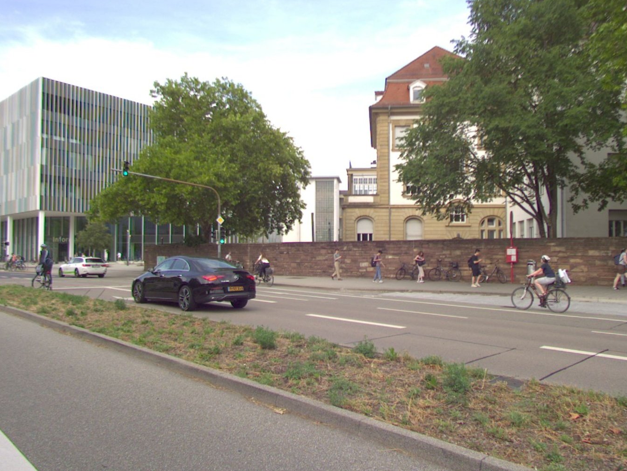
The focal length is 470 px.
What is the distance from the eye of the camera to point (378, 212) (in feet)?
145

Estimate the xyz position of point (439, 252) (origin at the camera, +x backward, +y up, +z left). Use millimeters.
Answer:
(-25618, -913, -6988)

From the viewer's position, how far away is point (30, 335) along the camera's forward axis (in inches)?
325

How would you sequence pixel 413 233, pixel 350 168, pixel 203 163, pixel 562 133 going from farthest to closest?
pixel 350 168
pixel 413 233
pixel 203 163
pixel 562 133

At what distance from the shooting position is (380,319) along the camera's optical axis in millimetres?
11343

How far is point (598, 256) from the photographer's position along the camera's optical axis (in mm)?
21254

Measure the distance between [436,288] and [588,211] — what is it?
14.0 metres

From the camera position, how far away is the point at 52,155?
73913 mm

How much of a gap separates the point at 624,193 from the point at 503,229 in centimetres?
1847

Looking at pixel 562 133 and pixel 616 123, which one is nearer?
pixel 616 123

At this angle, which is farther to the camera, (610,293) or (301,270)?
(301,270)

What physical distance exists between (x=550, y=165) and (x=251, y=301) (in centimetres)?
1805

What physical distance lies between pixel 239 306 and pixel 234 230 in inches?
1003

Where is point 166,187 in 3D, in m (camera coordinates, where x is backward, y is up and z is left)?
(-33.02, 3.25, 10.24)

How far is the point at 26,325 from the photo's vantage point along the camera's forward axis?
9443 millimetres

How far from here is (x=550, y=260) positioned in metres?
22.4

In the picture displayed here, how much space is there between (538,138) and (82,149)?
248ft

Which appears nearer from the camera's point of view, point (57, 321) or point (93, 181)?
point (57, 321)

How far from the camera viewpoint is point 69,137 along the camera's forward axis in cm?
7573

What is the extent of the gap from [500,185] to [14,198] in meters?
80.7

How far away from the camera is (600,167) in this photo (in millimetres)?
23543

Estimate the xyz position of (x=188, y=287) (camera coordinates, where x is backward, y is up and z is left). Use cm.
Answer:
(-1218, -130, 321)

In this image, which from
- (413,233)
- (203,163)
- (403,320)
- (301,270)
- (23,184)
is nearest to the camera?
(403,320)
